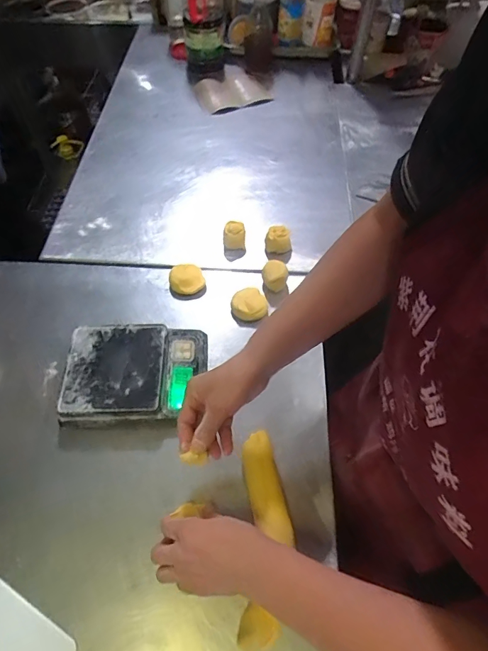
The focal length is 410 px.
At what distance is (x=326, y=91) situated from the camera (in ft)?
3.555

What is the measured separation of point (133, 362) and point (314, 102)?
0.843 meters

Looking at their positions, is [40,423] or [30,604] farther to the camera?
[40,423]

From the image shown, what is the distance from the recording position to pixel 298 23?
43.48 inches

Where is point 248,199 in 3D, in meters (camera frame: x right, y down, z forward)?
(0.010, -0.260, 0.844)

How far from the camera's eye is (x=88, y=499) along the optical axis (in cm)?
53.3

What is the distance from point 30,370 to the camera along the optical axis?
2.050 feet

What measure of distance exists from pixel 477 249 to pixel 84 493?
52.8 cm

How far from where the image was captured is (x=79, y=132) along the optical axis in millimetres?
1854

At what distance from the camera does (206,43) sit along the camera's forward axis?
1.067 metres

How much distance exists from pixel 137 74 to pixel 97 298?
29.58 inches

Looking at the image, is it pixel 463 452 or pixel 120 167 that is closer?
pixel 463 452

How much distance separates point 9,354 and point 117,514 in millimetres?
297

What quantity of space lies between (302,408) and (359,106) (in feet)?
2.769

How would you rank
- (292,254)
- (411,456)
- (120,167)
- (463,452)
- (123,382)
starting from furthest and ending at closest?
(120,167) > (292,254) > (123,382) > (411,456) > (463,452)

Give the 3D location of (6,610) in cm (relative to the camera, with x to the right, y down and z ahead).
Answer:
(-26.9, 32.3, 46.3)

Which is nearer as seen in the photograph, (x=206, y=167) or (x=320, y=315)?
(x=320, y=315)

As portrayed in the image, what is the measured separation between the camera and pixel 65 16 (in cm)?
138.8

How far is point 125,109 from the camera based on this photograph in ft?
3.228

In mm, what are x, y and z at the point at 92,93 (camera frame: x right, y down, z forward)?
(-841, -1286, 2268)

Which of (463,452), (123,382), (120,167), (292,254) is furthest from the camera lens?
(120,167)

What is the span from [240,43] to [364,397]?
3.430 ft

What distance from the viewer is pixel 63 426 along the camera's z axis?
0.577m
